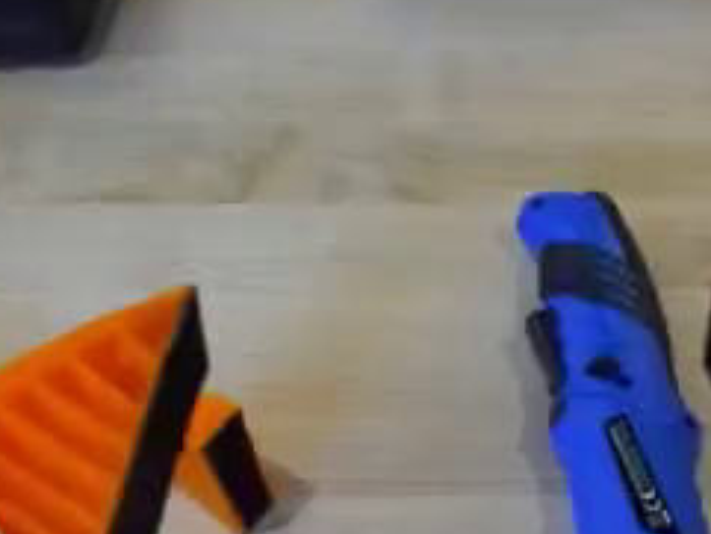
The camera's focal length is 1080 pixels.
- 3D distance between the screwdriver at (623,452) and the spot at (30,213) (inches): 11
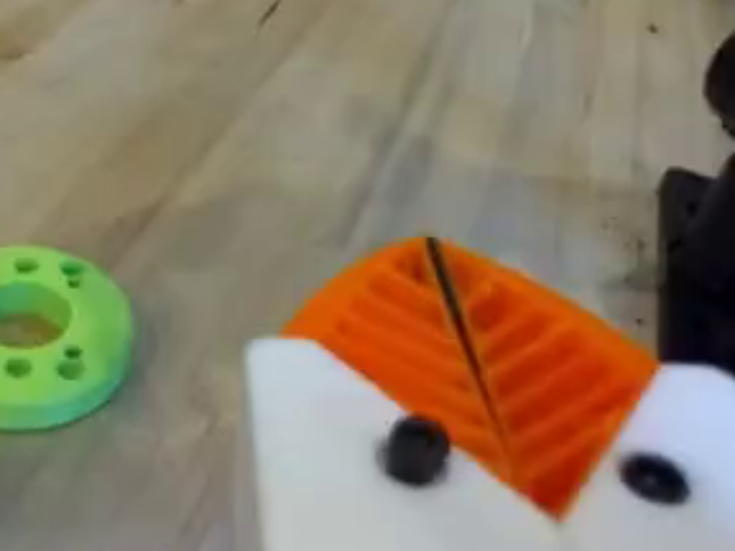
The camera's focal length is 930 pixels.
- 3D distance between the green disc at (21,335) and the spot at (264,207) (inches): 6
